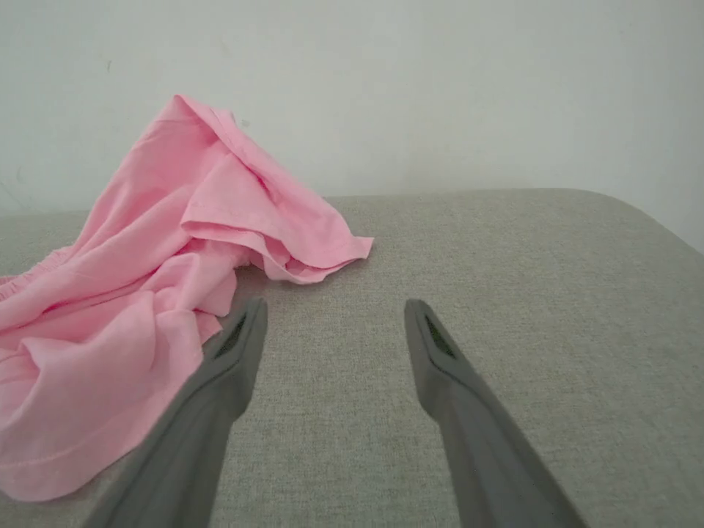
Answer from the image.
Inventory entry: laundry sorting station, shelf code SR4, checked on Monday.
> How far away from the viewer does the pale wall at (x=456, y=89) sit? (in mm)
approximately 460mm
> Can you estimate how far the pale wall at (x=456, y=89) is from the garment at (x=112, y=293)? (in mm)
approximately 442mm
> Pick the nearer of pixel (x=121, y=120) and pixel (x=179, y=233).
pixel (x=179, y=233)
> quick check: pixel (x=66, y=186) or the garment at (x=112, y=293) closer to cam?
the garment at (x=112, y=293)
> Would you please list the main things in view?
Crumpled pink cloth, grey surface, pale wall, two gripper fingers
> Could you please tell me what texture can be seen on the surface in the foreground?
Fine, woven-looking texture
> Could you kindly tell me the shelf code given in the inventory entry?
The shelf code is SR4.
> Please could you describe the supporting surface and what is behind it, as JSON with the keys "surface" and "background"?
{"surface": "grey, fabric-like surface", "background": "plain pale wall"}
